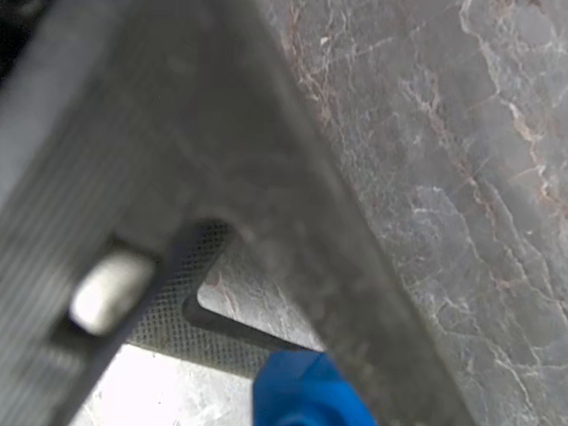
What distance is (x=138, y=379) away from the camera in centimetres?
16.6

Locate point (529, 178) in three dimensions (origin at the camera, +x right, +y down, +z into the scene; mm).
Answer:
(78, -10, 148)

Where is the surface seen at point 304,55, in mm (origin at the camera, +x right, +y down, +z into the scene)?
(8, -45, 161)

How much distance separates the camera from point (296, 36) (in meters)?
0.161

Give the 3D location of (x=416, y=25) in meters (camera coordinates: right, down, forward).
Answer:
(0.042, -0.054, 0.155)

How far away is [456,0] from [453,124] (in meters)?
0.035

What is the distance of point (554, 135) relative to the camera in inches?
5.78

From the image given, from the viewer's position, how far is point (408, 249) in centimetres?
15.3

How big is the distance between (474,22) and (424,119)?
0.103ft

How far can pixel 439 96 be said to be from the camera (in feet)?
0.502

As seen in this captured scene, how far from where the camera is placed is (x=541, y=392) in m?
0.145

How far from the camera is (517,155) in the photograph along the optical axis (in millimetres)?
148

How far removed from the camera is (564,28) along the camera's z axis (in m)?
0.147

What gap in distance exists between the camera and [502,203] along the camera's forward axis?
149mm
